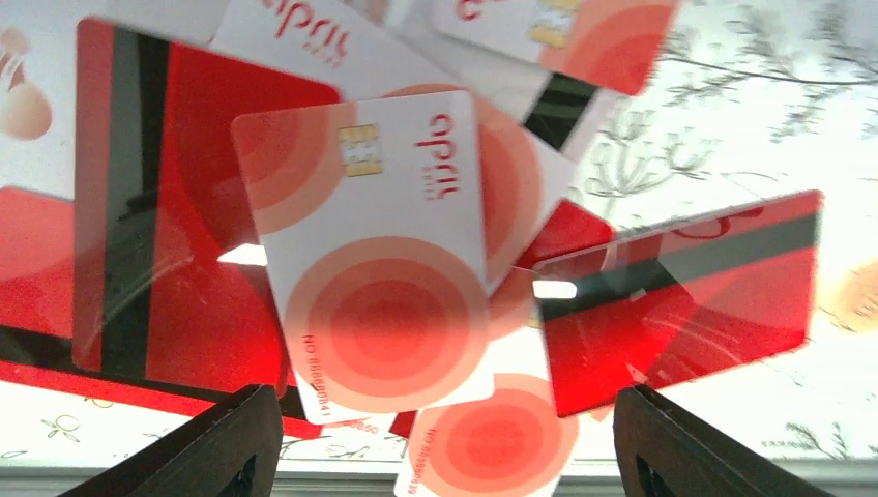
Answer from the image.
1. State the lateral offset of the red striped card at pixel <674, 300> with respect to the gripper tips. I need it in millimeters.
right by 66
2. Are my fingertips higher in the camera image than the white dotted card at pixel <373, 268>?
no
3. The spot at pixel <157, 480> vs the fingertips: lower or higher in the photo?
lower
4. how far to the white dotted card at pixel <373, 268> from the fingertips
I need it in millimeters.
40
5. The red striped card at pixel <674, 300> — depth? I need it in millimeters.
131
